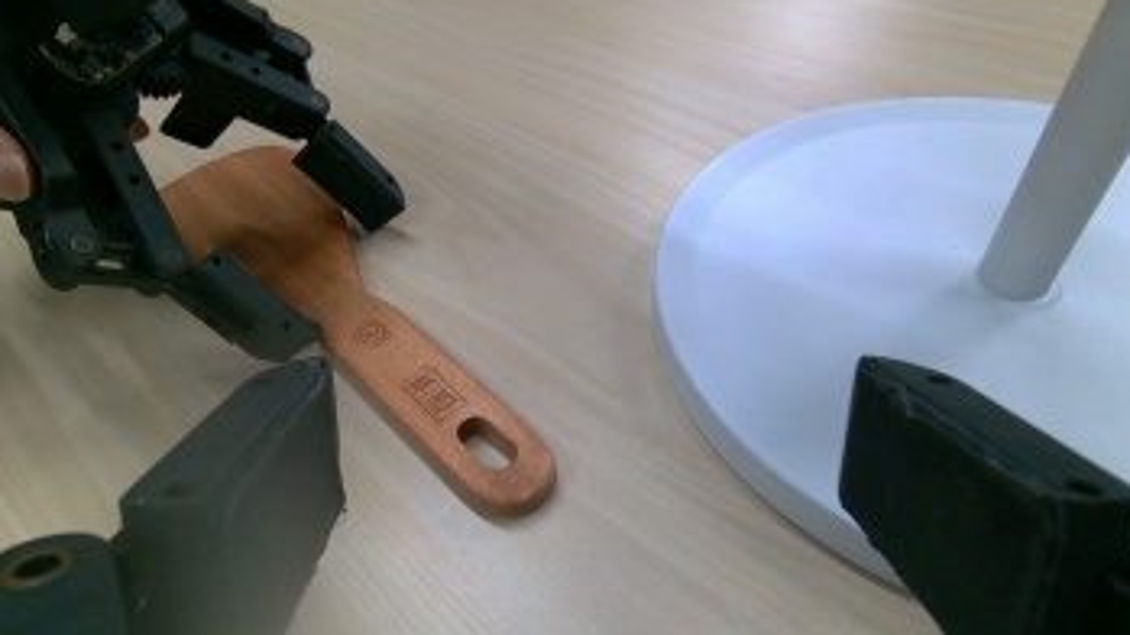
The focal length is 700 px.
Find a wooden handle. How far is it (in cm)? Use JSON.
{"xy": [438, 403], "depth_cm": 19.8}
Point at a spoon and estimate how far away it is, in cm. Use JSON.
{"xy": [250, 212], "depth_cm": 27.0}
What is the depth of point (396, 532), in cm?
17.9
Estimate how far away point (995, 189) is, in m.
0.230
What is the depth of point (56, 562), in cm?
6.2
